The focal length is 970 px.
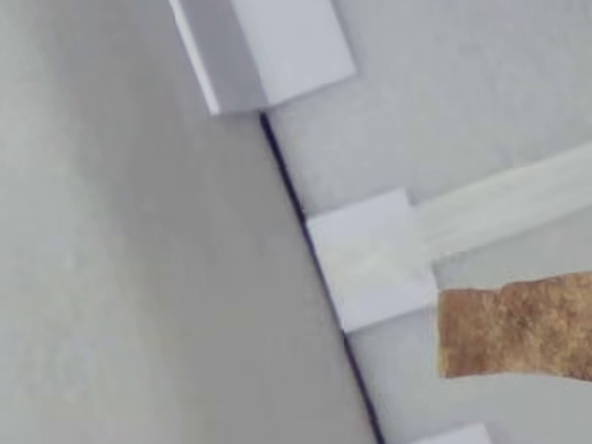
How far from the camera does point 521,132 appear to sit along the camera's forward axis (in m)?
0.615

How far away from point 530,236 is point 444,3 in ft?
0.475

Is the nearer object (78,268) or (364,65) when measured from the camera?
(78,268)

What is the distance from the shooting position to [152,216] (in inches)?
20.44

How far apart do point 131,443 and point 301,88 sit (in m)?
0.243

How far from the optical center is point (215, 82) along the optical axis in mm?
574

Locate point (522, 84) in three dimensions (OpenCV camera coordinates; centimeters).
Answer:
(13.0, -7.8, 61.6)

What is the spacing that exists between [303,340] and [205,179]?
0.108 meters

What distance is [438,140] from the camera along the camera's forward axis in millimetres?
612

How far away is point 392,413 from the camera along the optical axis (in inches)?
23.34

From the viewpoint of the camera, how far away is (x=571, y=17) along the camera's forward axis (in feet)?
2.030

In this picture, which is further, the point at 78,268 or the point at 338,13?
the point at 338,13

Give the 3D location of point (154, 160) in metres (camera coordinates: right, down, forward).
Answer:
(-0.074, -0.034, 0.530)

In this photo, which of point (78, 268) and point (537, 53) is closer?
point (78, 268)

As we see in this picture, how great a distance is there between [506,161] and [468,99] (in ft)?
0.140

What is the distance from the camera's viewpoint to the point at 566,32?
2.029ft

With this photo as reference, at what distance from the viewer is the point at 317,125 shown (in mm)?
609

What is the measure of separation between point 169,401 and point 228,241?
10.2 centimetres

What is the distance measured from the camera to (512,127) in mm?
614

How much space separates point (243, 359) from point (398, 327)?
111 millimetres

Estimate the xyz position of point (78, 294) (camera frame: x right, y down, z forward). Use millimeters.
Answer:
(-106, 35, 480)
